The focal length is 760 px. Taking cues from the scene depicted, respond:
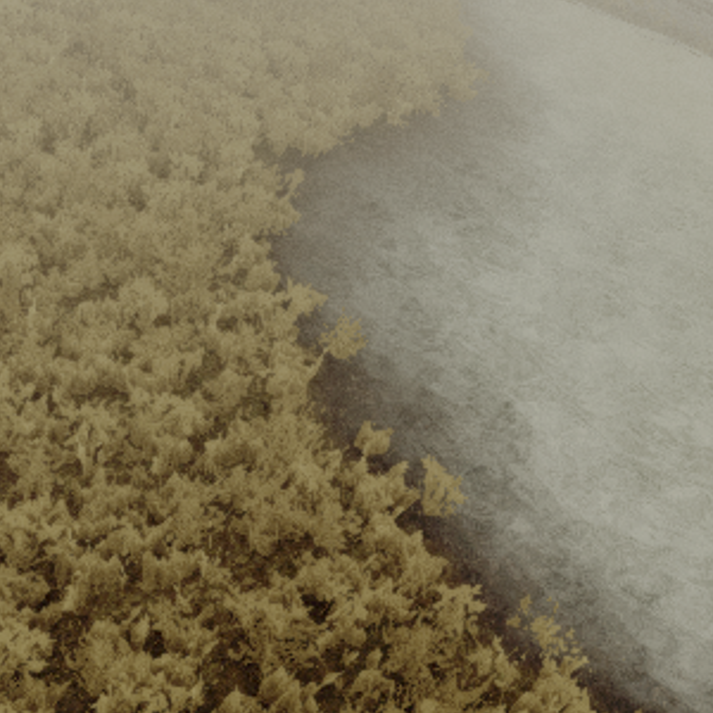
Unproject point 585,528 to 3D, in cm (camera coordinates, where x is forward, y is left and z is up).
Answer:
(795, -248, -184)

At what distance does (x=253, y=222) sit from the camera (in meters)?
9.98

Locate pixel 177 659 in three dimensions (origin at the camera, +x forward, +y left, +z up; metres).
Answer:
(5.82, 1.21, -2.13)

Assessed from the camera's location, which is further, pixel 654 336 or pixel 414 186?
pixel 414 186

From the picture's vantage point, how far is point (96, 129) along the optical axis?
11.0m

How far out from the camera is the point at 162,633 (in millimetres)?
6053

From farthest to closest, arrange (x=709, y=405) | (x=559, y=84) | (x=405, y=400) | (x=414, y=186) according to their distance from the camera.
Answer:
(x=559, y=84) > (x=414, y=186) > (x=709, y=405) > (x=405, y=400)

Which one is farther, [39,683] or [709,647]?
[709,647]

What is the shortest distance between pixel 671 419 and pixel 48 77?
385 inches

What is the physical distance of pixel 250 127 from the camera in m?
11.6

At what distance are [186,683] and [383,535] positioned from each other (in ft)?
6.61

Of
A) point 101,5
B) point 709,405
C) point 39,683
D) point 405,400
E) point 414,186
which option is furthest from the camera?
point 101,5

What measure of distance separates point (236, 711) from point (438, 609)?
1.73 metres

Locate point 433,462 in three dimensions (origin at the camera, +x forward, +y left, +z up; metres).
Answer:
(7.43, -0.79, -1.01)

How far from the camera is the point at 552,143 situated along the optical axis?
50.2ft

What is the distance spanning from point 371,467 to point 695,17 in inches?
1028

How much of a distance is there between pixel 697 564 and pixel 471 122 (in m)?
9.90

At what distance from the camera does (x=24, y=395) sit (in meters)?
6.94

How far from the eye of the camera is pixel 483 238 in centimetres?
1177

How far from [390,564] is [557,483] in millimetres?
2377

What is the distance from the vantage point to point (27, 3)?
1286cm

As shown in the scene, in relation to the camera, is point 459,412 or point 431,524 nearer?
point 431,524

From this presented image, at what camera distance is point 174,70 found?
12.4 metres
